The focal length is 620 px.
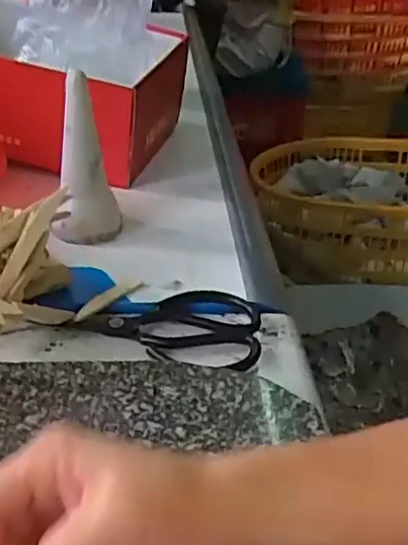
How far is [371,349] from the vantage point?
3.013 feet

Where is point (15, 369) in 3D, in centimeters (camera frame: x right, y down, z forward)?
(-13.6, 7.1, 43.9)

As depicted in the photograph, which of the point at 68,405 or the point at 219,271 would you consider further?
the point at 219,271

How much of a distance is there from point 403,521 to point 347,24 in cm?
232.7

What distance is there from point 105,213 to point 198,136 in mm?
288

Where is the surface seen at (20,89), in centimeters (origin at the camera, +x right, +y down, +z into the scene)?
(-18.8, -18.0, 67.5)

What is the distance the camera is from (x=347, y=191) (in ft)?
5.531

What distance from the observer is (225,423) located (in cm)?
40.5

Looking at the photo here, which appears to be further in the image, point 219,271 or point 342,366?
point 342,366

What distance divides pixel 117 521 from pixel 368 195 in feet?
5.151

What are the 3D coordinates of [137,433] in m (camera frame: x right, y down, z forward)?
(-0.044, 0.106, 0.396)

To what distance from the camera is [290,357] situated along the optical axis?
0.498 metres

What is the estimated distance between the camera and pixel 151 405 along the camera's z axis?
1.366ft

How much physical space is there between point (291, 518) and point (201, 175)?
0.534 meters

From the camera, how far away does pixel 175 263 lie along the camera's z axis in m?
0.593

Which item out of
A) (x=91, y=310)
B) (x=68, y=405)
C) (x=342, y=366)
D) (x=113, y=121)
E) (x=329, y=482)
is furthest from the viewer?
(x=342, y=366)

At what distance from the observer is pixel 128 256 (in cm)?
58.5

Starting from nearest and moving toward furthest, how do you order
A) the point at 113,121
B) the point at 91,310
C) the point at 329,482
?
1. the point at 329,482
2. the point at 91,310
3. the point at 113,121

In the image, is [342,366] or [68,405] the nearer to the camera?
[68,405]

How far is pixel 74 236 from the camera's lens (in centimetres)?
61.5

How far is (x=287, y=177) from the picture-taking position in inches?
67.14

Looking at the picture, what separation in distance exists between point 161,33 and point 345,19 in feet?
5.676

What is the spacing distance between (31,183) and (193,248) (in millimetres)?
226
